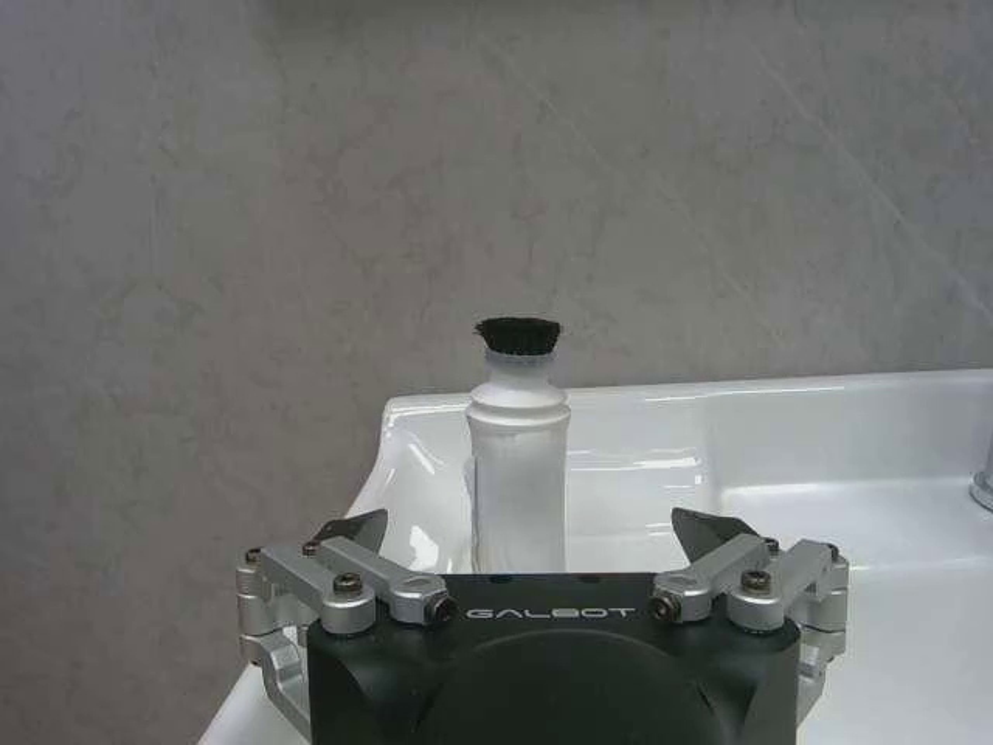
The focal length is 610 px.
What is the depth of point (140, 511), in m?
0.471
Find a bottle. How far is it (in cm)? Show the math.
Pixel: (522, 457)
Edges: (472, 444), (565, 444)
Size in pixels = 565 - 472 = 93 px
True size ≈ 3.5 cm
Distance = focal length × true size / size in pixels = 610 × 3.5 / 93 = 23.0 cm
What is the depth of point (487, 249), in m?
0.408
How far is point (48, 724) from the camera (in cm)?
52.9
